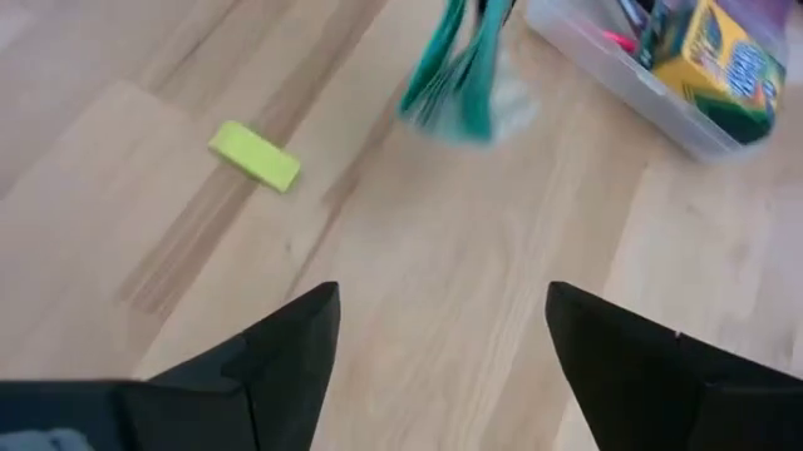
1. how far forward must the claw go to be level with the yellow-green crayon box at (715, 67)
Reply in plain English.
Still 22.1 cm.
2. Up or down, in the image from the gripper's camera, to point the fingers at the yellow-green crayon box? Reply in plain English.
The answer is up.
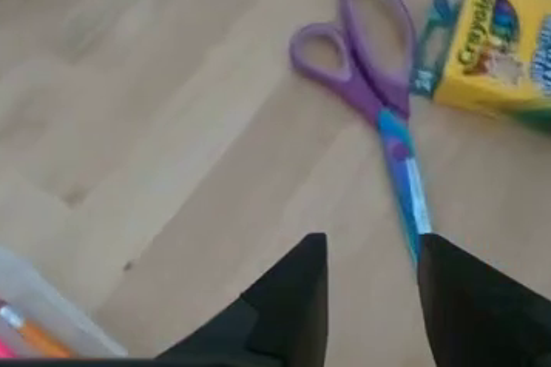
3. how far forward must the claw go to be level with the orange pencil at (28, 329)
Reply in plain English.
Still 10.6 cm.
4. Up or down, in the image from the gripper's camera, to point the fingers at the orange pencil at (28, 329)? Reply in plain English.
The answer is down.
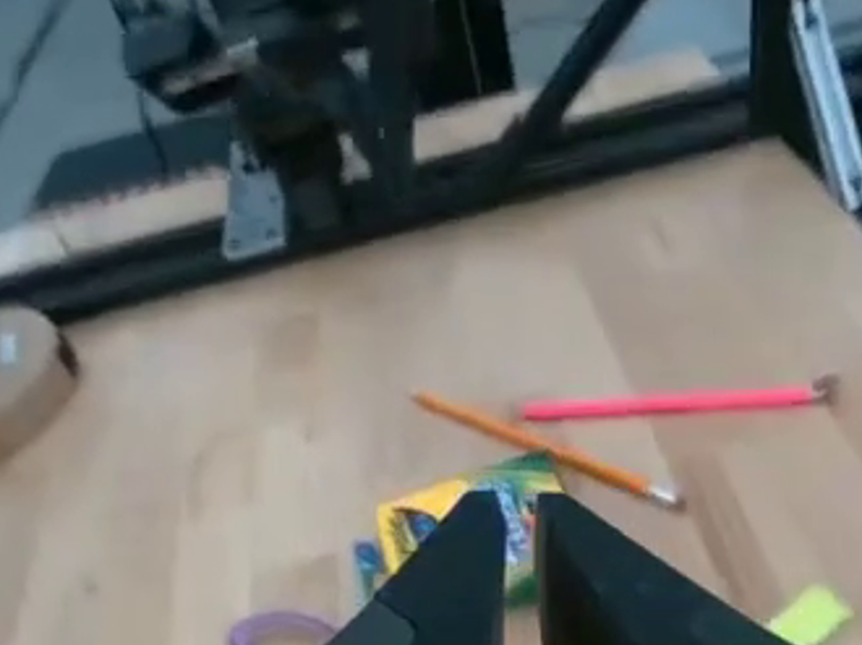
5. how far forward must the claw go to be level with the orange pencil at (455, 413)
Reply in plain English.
Still 38.1 cm.
